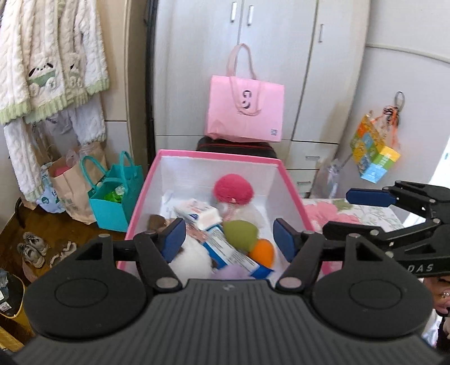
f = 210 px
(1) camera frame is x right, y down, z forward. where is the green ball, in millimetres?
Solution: (19, 81, 272)
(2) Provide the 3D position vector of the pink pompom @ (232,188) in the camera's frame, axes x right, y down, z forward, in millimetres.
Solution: (8, 24, 328)
